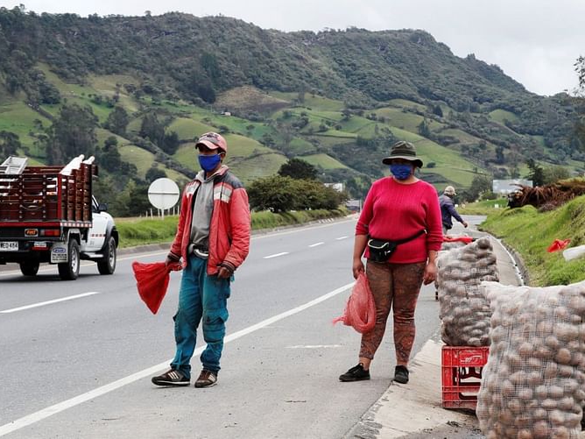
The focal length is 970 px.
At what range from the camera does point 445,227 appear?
19.5 meters

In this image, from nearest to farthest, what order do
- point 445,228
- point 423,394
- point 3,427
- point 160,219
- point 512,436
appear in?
point 512,436, point 3,427, point 423,394, point 445,228, point 160,219

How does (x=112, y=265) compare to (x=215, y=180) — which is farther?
(x=112, y=265)

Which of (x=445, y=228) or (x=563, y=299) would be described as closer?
(x=563, y=299)

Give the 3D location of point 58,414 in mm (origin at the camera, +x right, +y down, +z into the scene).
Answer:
(-1701, 1412, 7012)

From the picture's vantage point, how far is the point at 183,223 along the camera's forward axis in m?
8.24

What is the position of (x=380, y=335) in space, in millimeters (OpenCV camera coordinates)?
(750, 985, 8225)

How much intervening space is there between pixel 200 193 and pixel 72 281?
39.7 ft

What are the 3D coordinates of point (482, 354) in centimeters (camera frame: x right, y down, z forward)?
(138, 98, 704)

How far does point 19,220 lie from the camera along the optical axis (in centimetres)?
1918

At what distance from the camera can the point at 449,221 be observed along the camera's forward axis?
64.1ft

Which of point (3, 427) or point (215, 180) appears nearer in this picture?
point (3, 427)

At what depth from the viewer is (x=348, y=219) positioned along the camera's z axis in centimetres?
7905

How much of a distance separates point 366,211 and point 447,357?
1.73 meters

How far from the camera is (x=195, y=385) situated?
8.09 meters

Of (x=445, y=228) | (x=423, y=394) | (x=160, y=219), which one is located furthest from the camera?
(x=160, y=219)

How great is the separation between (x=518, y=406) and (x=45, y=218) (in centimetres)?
1534

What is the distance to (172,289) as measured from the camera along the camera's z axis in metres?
17.6

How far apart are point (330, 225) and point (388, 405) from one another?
5434 centimetres

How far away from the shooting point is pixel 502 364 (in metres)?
5.37

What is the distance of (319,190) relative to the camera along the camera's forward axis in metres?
74.1

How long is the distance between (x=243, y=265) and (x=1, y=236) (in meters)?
6.62

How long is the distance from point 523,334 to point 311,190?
218 ft
